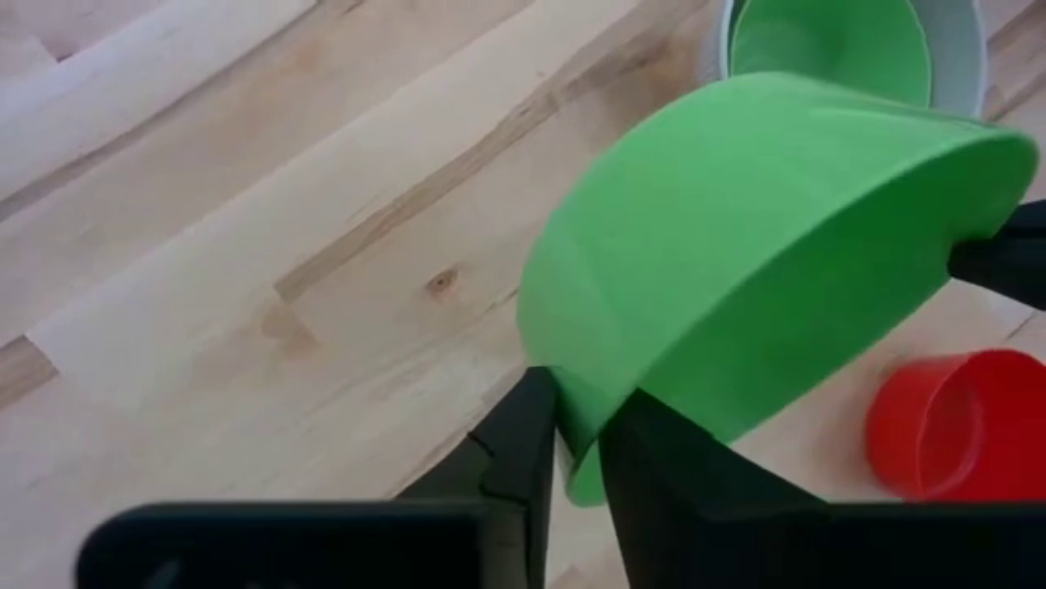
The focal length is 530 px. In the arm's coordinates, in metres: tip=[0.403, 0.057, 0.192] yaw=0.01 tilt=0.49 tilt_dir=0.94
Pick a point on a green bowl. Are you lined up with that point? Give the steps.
Green bowl: pixel (742, 247)
Where the gripper would land: (447, 349)
Offset right in the image ≈ 0.010 m
Offset up in the image ≈ 0.025 m
Image right, in the arm's axes = (cos(yaw), sin(yaw)) = (cos(0.01), sin(0.01)) = (1.000, 0.010)
Image up, in the arm's axes = (-sin(yaw), cos(yaw)) = (-0.010, 1.000)
Move = offset right × image right + offset up × image up = 0.010 × (1.000, 0.010) + 0.025 × (-0.010, 1.000) = (0.010, 0.025) m
Goal = tip + move = (0.403, 0.057) + (0.010, 0.025) = (0.413, 0.082) m
Length of the move = √(0.010² + 0.025²) = 0.027 m
Lined up (within 0.02 m)? 0.027 ≥ 0.02, so no
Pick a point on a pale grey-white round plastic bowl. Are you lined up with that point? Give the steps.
Pale grey-white round plastic bowl: pixel (956, 84)
Where the gripper would land: (447, 349)
Offset right in the image ≈ 0.250 m
Offset up in the image ≈ 0.137 m
Image right, in the arm's axes = (cos(yaw), sin(yaw)) = (cos(0.01), sin(0.01)) = (1.000, 0.010)
Image up, in the arm's axes = (-sin(yaw), cos(yaw)) = (-0.010, 1.000)
Move = offset right × image right + offset up × image up = 0.250 × (1.000, 0.010) + 0.137 × (-0.010, 1.000) = (0.249, 0.140) m
Goal = tip + move = (0.403, 0.057) + (0.249, 0.140) = (0.652, 0.197) m
Length of the move = √(0.249² + 0.140²) = 0.286 m
Lined up (within 0.02 m)? 0.286 ≥ 0.02, so no
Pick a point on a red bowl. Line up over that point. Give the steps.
Red bowl: pixel (956, 414)
Where the gripper would land: (447, 349)
Offset right in the image ≈ 0.345 m
Offset up in the image ≈ -0.050 m
Image right, in the arm's axes = (cos(yaw), sin(yaw)) = (cos(0.01), sin(0.01)) = (1.000, 0.010)
Image up, in the arm's axes = (-sin(yaw), cos(yaw)) = (-0.010, 1.000)
Move = offset right × image right + offset up × image up = 0.345 × (1.000, 0.010) + (-0.050) × (-0.010, 1.000) = (0.345, -0.047) m
Goal = tip + move = (0.403, 0.057) + (0.345, -0.047) = (0.748, 0.010) m
Length of the move = √(0.345² + (-0.047)²) = 0.348 m
Lined up before moving (within 0.02 m)? 0.348 ≥ 0.02, so no
